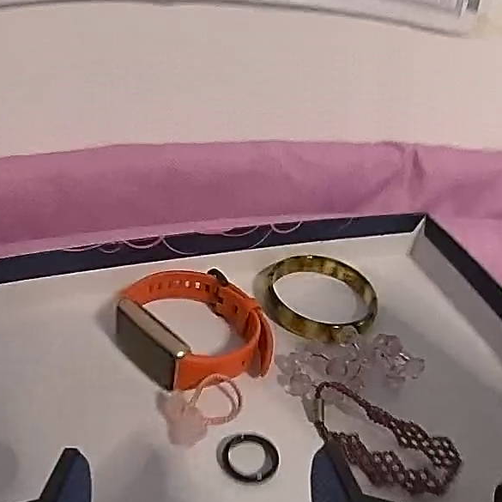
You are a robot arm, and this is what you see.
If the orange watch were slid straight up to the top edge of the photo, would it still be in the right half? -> no
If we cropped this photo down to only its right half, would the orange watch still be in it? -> no
